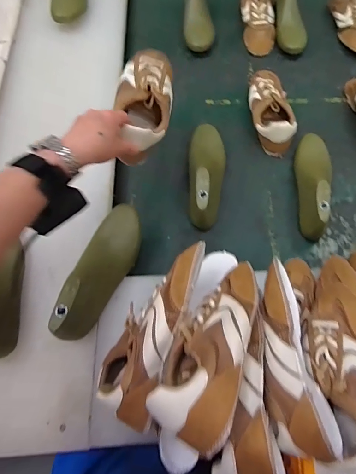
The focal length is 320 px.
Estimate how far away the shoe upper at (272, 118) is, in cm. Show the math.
Edges: (255, 71), (285, 153)
Real size ≈ 19.0 cm
Size in the image = √((285 − 255)² + (153 − 71)²) = 87 px
Depth = focal length × real size / size in the image = 320 × 19.0 / 87 = 69.9 cm
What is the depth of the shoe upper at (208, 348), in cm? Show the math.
Edges: (253, 270), (176, 436)
Real size ≈ 20.5 cm
Size in the image = √((253 − 176)² + (436 − 270)²) = 183 px
Depth = focal length × real size / size in the image = 320 × 20.5 / 183 = 35.8 cm
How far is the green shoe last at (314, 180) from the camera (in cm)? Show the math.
Edges: (312, 132), (312, 240)
Real size ≈ 21.0 cm
Size in the image = 240 − 132 = 108 px
Depth = focal length × real size / size in the image = 320 × 21.0 / 108 = 62.2 cm
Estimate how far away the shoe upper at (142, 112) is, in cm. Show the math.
Edges: (152, 49), (133, 165)
Real size ≈ 19.0 cm
Size in the image = √((152 − 133)² + (165 − 49)²) = 118 px
Depth = focal length × real size / size in the image = 320 × 19.0 / 118 = 51.5 cm
